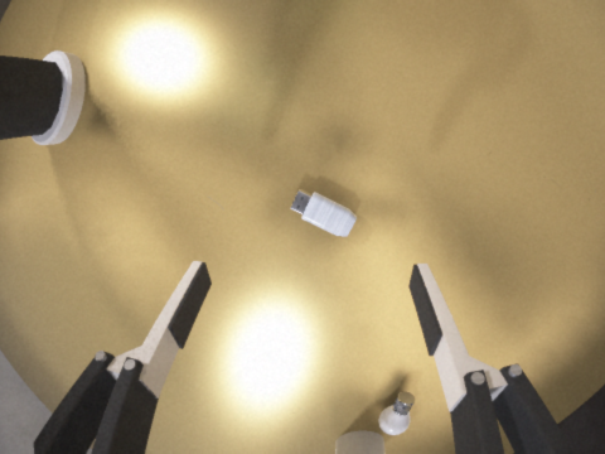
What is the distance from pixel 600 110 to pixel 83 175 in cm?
46.0

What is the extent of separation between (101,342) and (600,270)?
1.805 feet

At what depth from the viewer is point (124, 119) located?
18.5cm

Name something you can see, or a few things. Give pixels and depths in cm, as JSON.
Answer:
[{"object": "bulb", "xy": [397, 414], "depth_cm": 20.6}, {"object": "plug", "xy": [324, 212], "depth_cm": 17.4}]

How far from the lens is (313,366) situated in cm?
22.5

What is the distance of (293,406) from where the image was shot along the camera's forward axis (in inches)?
9.64

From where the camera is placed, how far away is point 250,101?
172mm

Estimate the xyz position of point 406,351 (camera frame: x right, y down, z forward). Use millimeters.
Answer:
(85, 104, 210)

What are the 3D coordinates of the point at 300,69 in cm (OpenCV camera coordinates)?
(-0.3, -10.0, 16.2)

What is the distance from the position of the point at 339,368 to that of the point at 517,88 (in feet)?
0.86

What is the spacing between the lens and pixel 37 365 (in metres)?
0.34

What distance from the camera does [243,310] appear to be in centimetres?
21.7

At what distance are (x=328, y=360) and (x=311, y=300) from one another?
0.200 ft

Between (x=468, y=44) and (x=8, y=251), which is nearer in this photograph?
(x=468, y=44)

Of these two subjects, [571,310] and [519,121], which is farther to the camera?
[571,310]

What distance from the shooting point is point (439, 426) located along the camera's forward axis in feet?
0.78

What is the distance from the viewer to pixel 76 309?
0.836ft

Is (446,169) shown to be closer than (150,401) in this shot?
No
